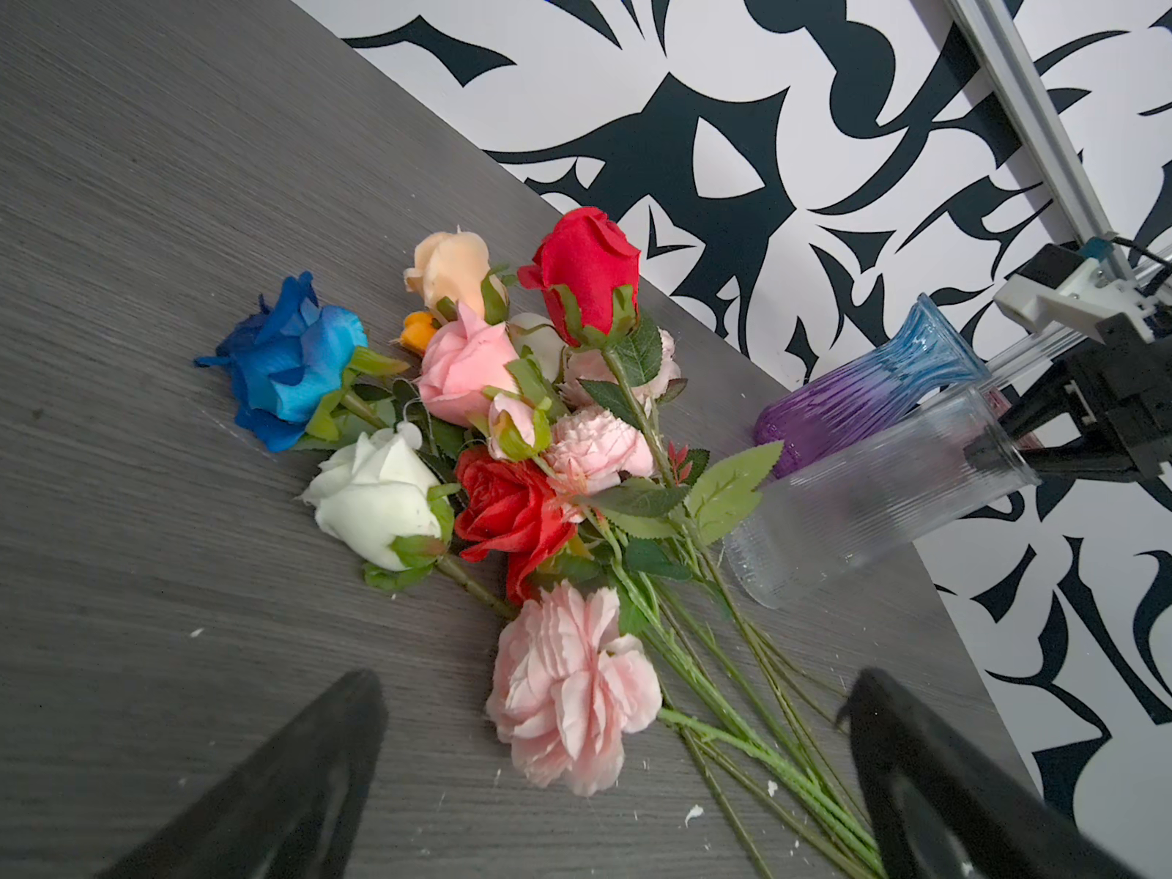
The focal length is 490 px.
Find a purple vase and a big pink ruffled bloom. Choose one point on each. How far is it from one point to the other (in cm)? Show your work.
Purple vase: pixel (845, 404), depth ≈ 53.2 cm
Big pink ruffled bloom: pixel (574, 686), depth ≈ 20.1 cm
Difference in the image plane ≈ 29.3 cm
Depth difference = 53.2 - 20.1 = 33.1 cm
Straight-line distance = √(difference in the image plane² + depth difference²) = √(29.3² + 33.1²) = 44.2 cm
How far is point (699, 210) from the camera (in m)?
0.633
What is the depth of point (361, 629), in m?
0.210
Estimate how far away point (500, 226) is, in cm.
46.8
